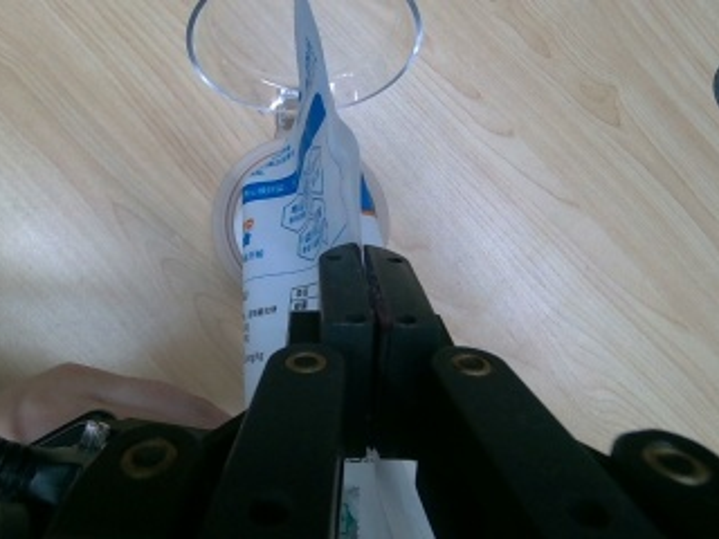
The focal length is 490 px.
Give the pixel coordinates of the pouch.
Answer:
(297,212)

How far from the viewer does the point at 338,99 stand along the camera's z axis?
315mm

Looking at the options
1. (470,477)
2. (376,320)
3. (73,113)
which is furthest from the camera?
(73,113)

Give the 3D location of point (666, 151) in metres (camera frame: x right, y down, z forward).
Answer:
(0.209, -0.081, 0.351)

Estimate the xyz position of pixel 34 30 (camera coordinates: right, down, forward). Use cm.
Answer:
(-20.2, -14.9, 28.6)

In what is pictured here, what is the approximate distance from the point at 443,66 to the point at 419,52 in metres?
0.019

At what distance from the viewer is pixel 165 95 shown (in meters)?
0.297

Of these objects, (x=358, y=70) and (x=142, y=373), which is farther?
(x=358, y=70)

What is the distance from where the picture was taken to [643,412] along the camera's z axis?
341 millimetres

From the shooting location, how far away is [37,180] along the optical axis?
283 millimetres

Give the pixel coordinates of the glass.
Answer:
(246, 52)

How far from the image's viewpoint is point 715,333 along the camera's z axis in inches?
13.85

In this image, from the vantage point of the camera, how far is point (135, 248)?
0.955 ft

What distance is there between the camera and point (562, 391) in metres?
0.332

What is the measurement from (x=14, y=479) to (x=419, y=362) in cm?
8.0

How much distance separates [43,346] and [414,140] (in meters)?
0.265

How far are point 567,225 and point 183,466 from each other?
1.074ft

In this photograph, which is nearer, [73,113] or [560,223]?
[73,113]

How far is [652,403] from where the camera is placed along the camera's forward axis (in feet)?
1.124
